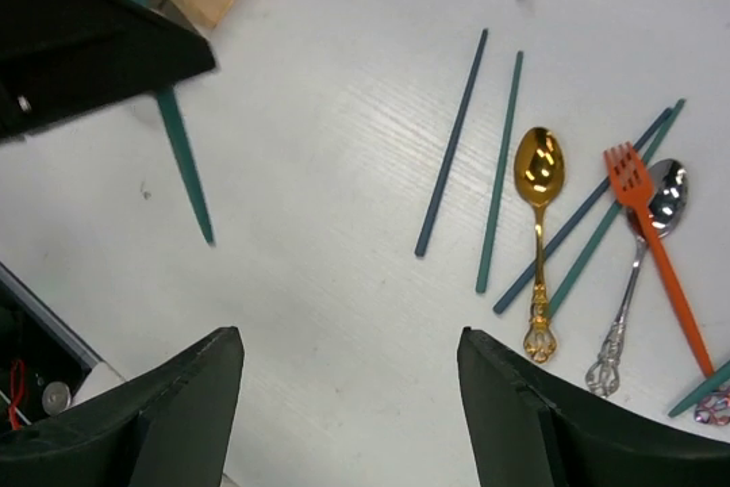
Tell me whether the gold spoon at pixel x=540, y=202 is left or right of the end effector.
Right, as far as I can tell.
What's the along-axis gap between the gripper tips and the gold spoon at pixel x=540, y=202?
Approx. 19.8 centimetres.
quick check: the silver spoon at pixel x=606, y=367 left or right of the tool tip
Right, as far as I can tell.
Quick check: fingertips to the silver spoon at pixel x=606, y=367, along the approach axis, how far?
Roughly 9.9 centimetres ahead of the tips.
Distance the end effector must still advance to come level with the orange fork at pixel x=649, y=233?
Roughly 16.6 centimetres.
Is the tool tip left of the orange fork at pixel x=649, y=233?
Yep
